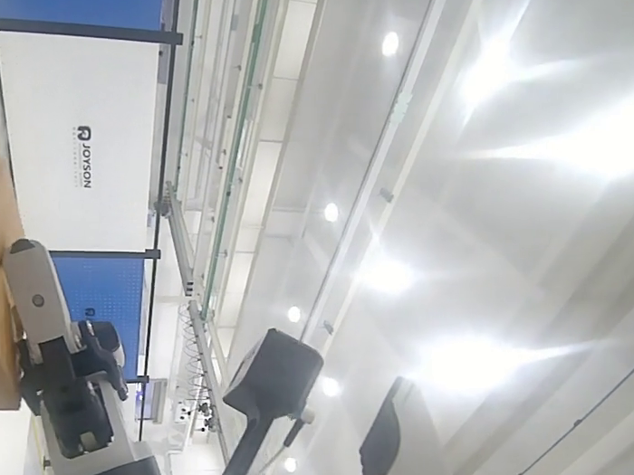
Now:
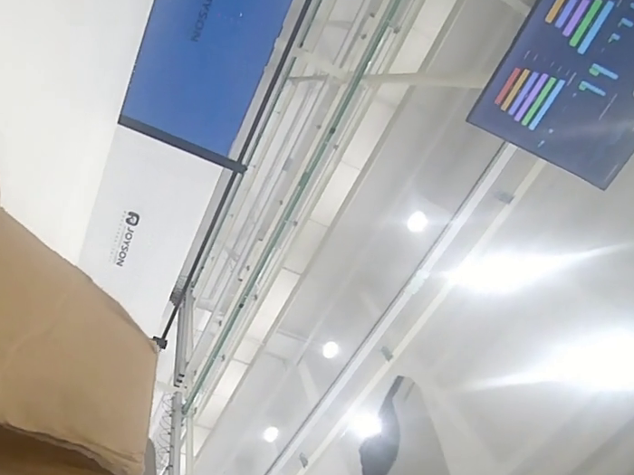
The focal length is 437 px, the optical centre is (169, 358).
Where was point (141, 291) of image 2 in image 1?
[120, 208]
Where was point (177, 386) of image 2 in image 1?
[189, 295]
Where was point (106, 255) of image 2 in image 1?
[69, 180]
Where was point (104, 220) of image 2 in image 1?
[54, 143]
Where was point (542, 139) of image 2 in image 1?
out of view
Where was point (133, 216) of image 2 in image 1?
[84, 130]
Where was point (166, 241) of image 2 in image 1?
[127, 146]
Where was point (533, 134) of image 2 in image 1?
out of view
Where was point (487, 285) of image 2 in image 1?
[477, 91]
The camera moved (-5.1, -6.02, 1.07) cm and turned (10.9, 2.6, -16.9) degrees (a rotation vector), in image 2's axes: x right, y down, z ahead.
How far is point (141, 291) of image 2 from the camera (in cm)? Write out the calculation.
In image 1: (120, 208)
Lens distortion: small
Corrected for the turn = (120, 208) rotated by (-10.9, -2.6, 16.9) degrees = (135, 285)
Parallax in x = 135 - 141 = -6 px, too small to triangulate
Depth ≈ 325.3 cm
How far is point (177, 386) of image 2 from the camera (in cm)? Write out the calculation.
In image 1: (189, 295)
Lens distortion: small
Corrected for the turn = (189, 295) rotated by (-10.9, -2.6, 16.9) degrees = (174, 383)
Parallax in x = 174 - 177 = -3 px, too small to triangulate
Depth ≈ 856.3 cm
